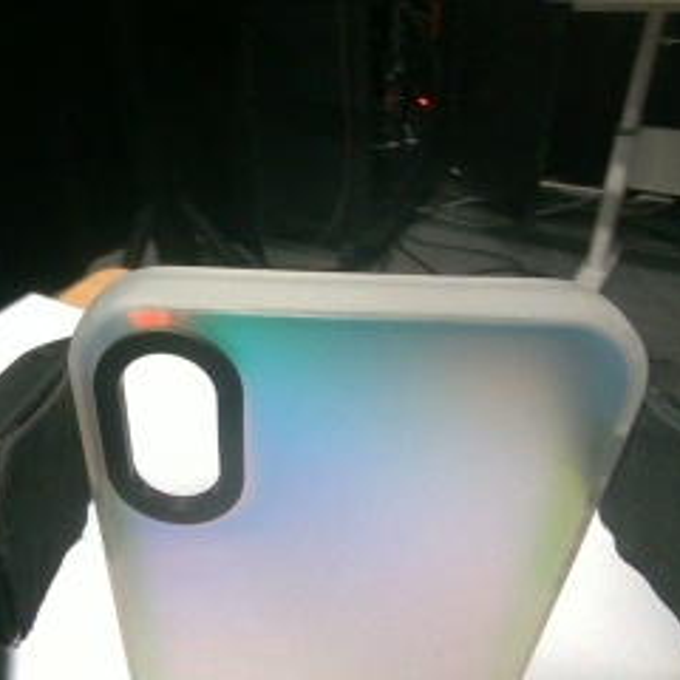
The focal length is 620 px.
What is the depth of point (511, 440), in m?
0.076
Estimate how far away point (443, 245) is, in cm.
182.9
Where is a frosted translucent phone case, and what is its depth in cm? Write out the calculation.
Pixel: (434, 395)
Edge pixels: (92, 474), (607, 474)
Size in pixels = 607 - 92 = 515 px
Physical size: about 6.7 cm
Distance from the camera = focal length * physical size / size in pixels = 620 * 6.7 / 515 = 8.1 cm
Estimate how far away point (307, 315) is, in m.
0.070
